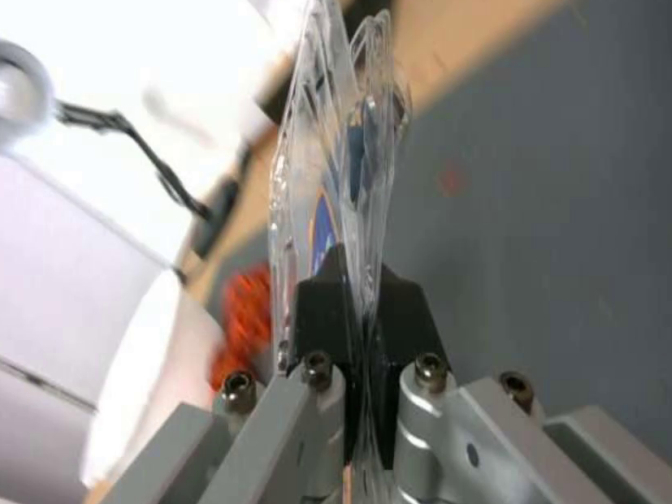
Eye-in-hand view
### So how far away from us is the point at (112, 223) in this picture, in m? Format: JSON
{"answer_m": 1.253}

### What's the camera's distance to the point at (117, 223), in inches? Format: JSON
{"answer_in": 48.9}

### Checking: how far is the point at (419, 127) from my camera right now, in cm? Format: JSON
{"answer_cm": 39.6}

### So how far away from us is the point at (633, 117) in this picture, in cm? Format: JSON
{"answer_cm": 23.3}

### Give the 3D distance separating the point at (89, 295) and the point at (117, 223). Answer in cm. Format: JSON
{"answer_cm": 24.0}

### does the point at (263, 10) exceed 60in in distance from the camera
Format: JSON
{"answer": false}

